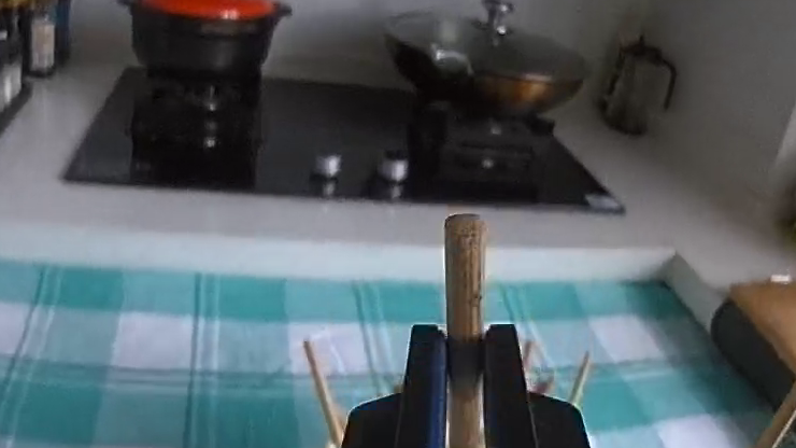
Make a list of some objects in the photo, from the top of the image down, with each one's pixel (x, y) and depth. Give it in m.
- metal kettle: [642, 81], 1.263 m
- black gas stove: [267, 137], 0.916 m

